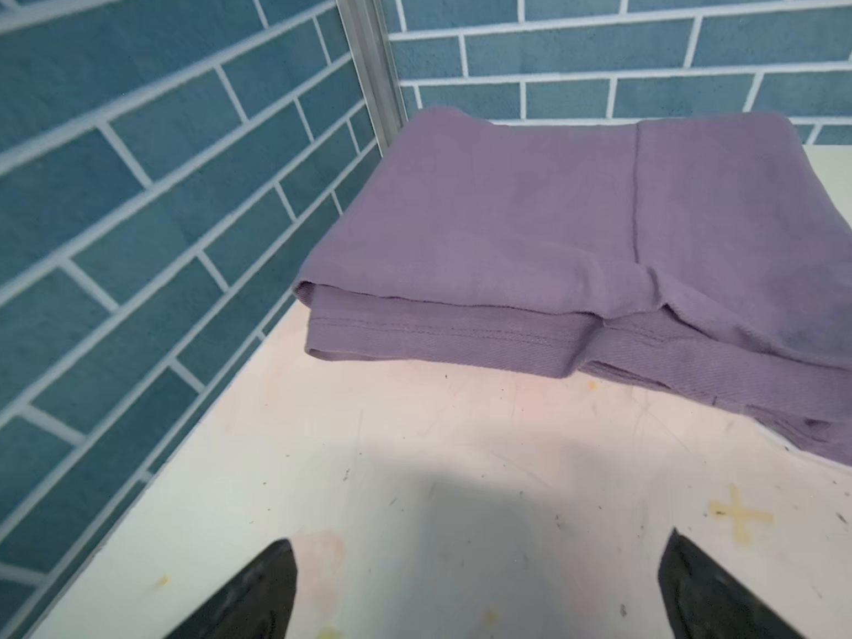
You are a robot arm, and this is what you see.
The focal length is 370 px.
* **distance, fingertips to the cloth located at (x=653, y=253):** 0.189 meters
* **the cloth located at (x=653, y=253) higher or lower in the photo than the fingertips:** higher
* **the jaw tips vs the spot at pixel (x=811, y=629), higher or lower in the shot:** higher
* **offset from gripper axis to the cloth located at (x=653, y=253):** right 0.105 meters; up 0.023 meters
